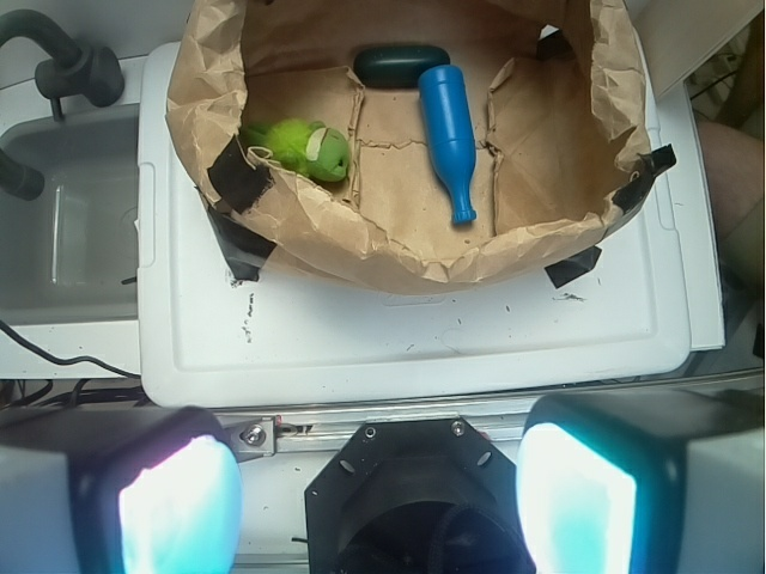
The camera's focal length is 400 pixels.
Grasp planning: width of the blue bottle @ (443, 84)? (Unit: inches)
The true width of the blue bottle @ (443, 84) is 1.2 inches.
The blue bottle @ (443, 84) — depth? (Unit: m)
The blue bottle @ (443, 84) appears at a camera distance of 0.271 meters.
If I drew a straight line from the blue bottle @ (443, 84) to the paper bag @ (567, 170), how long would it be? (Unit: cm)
The direct distance between the blue bottle @ (443, 84) and the paper bag @ (567, 170) works out to 11.4 centimeters.
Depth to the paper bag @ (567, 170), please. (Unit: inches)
Measured from the camera, the paper bag @ (567, 170) is 11.5 inches away.
